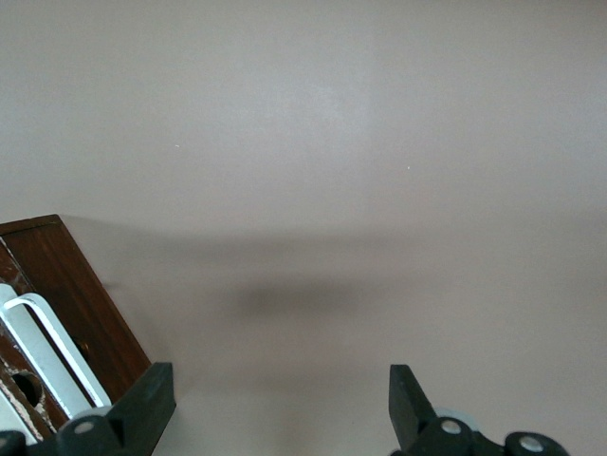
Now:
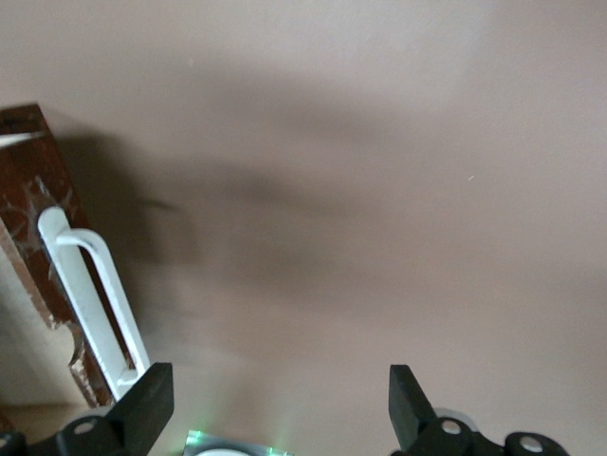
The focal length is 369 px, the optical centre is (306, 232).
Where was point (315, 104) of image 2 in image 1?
[275, 144]
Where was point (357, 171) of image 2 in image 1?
[323, 186]
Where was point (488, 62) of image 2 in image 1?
[386, 78]
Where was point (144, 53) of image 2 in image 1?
[146, 146]
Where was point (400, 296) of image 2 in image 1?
[400, 287]
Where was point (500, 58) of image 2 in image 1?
[393, 74]
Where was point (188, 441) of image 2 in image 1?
out of view
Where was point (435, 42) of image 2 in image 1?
[344, 77]
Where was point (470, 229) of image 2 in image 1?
[432, 206]
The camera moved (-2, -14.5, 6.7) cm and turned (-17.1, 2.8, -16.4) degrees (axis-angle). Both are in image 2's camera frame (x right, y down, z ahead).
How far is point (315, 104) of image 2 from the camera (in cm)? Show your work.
Match in image 1: (275, 144)
Lens distortion: small
Without the rotation = (275, 144) rotated by (17.1, -2.8, 16.4) degrees = (299, 6)
Shift in y = 6 - 104 = -98 px
Pixels from centre = 6 - 232 = -226 px
Depth = (focal length × move down - pixels from centre × move ahead) / shift = (369 × (-14.5) - (-226) × 6.7) / (-98) = (-5350.5 - (-1514.2)) / (-98) = -3836.3 / (-98) = 39.1 cm
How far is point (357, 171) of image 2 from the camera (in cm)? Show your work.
Match in image 1: (323, 186)
Lens distortion: small
Without the rotation = (323, 186) rotated by (17.1, -2.8, 16.4) degrees = (336, 73)
Shift in y = 73 - 171 = -98 px
Pixels from centre = 73 - 232 = -159 px
Depth = (focal length × move down - pixels from centre × move ahead) / shift = (369 × (-14.5) - (-159) × 6.7) / (-98) = (-5350.5 - (-1065.3)) / (-98) = -4285.2 / (-98) = 43.7 cm
